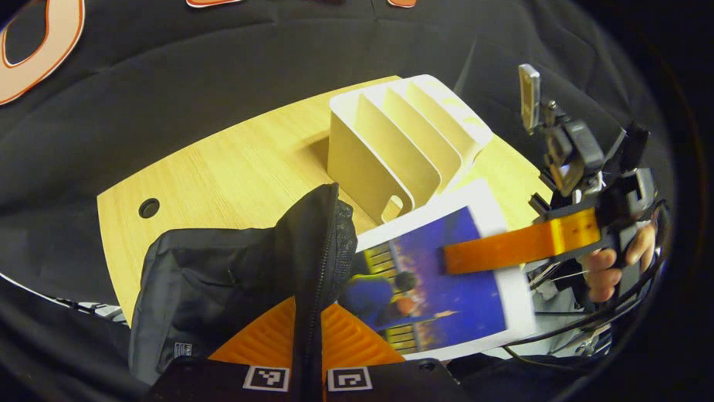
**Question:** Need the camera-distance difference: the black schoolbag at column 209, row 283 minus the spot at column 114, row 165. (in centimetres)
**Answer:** Approx. -6.1 centimeters

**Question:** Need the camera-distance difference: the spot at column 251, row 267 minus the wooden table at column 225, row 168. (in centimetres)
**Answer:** Approx. -17.9 centimeters

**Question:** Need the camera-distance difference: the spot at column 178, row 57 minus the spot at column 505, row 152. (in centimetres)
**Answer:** Approx. -39.6 centimeters

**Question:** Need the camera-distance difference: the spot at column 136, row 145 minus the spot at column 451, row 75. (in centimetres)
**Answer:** Approx. -40.6 centimeters

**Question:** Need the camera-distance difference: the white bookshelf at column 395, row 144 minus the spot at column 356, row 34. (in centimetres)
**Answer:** Approx. -10.8 centimeters

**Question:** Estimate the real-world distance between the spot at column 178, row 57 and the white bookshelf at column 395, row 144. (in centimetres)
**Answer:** Approx. 44.7 centimeters

